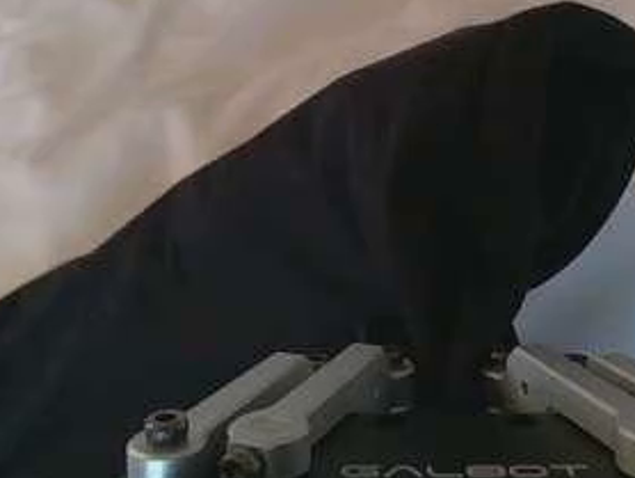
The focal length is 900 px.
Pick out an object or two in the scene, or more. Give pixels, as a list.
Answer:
- black fabric (423, 170)

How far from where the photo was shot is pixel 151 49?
1.575ft

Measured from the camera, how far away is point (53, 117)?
0.488 meters

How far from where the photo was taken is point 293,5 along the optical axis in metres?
0.445

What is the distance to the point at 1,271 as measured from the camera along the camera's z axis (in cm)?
43.2

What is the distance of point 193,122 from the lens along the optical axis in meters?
0.412

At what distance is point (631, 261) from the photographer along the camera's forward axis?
270mm

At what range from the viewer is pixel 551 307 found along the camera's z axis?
0.279 metres
